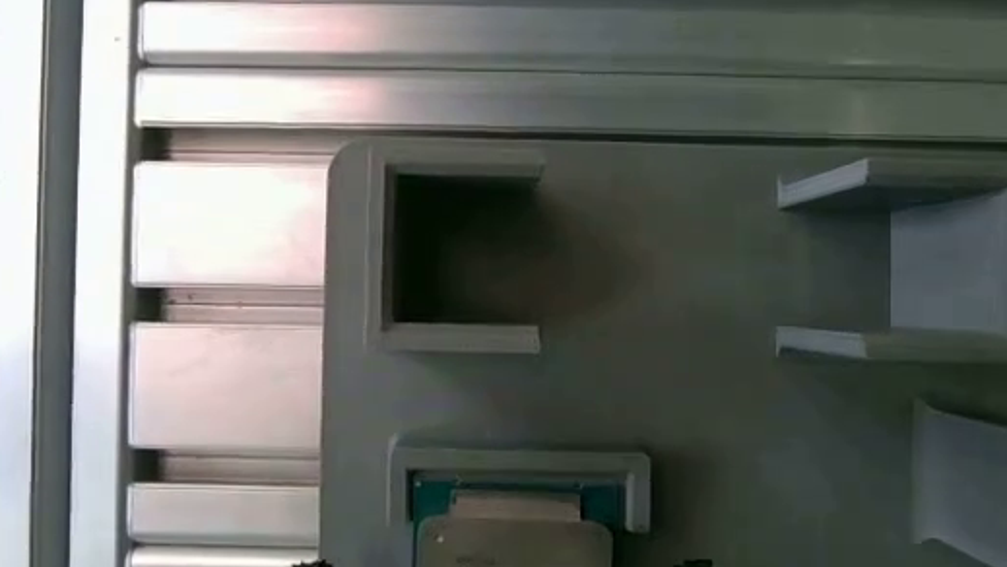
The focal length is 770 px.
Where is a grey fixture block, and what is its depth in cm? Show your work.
Position in the image: (963, 253)
Opposite edges: (906, 158), (906, 360)
Apparent size = 360 − 158 = 202 px
Actual size ≈ 3.8 cm
Depth = focal length × actual size ÷ apparent size = 770 × 3.8 ÷ 202 = 14.5 cm
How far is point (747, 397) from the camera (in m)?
0.182
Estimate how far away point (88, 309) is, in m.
0.190
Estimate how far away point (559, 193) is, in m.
0.183
